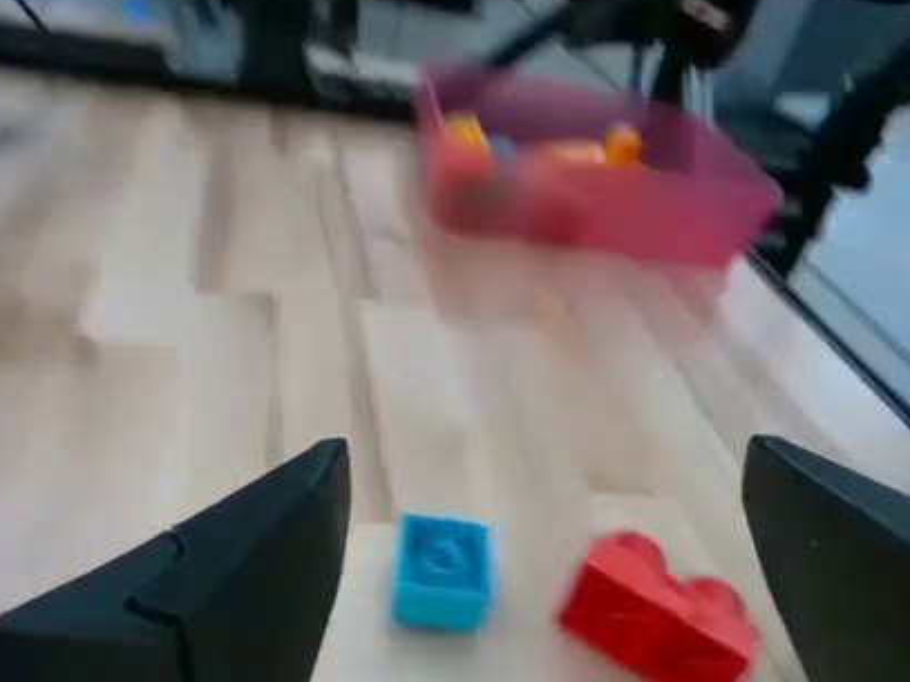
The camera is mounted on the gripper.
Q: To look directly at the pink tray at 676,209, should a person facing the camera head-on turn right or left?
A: Left
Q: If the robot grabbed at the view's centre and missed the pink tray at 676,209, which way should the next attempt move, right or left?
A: Right
